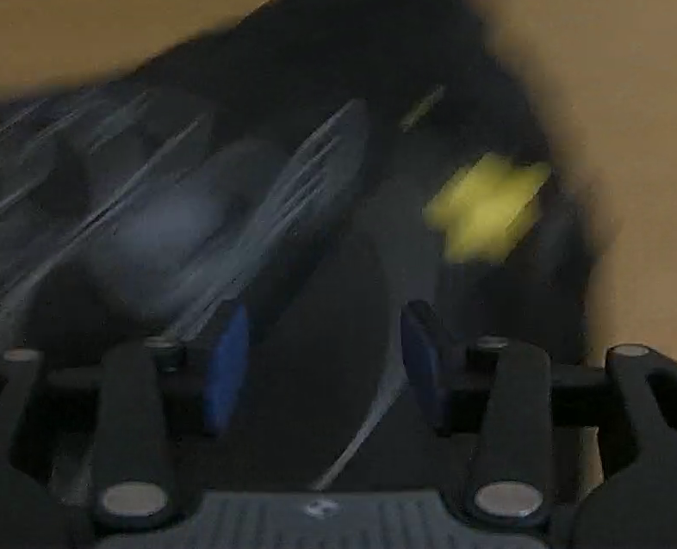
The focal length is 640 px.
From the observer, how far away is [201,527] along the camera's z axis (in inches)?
2.34

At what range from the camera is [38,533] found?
0.179 ft

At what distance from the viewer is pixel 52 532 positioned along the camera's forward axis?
0.055m

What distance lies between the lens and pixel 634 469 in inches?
2.54

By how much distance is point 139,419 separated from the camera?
79 mm

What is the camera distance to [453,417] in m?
0.100
